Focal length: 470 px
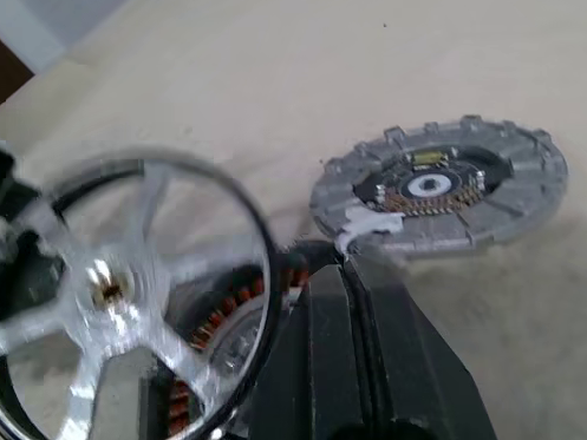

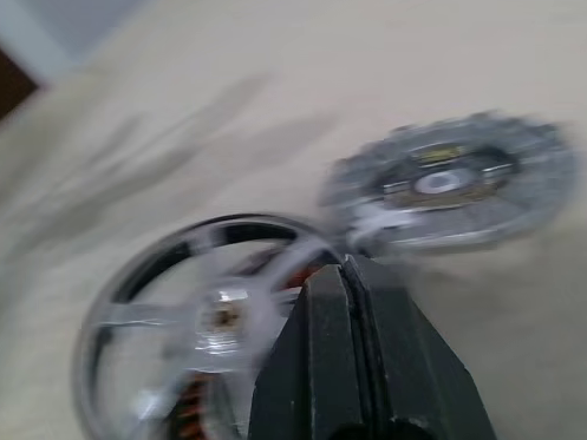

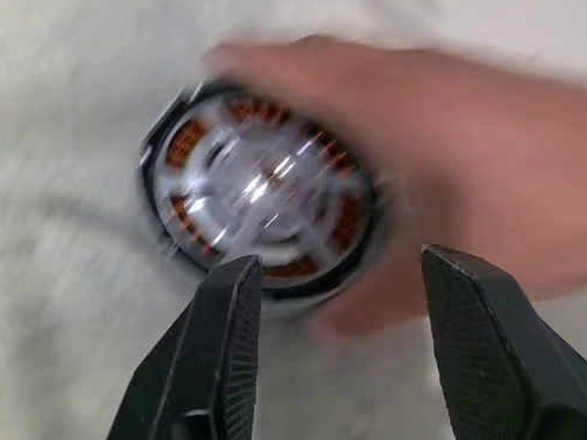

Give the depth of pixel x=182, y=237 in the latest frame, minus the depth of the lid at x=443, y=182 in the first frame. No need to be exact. -0.03 m.
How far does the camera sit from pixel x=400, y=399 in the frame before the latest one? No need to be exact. 0.06 m.
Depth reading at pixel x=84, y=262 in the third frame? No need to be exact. 0.14 m.
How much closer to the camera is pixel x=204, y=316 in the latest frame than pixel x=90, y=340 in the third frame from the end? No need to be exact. 0.04 m.
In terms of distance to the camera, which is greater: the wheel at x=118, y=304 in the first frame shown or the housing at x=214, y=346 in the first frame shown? The housing.
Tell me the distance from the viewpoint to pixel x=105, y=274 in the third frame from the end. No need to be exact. 0.12 m.
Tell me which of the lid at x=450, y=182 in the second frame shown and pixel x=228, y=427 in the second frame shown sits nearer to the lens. Pixel x=228, y=427 in the second frame shown.
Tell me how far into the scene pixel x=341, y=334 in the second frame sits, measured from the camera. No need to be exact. 0.07 m.
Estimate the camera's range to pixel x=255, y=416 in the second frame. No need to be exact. 0.06 m.
